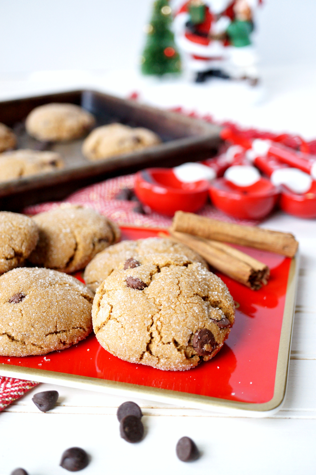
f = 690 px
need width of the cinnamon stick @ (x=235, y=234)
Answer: Approximately 1.1 centimeters
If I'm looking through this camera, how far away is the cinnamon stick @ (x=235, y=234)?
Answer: Approximately 41.1 centimeters
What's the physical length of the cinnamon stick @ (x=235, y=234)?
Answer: Approximately 7.6 centimeters
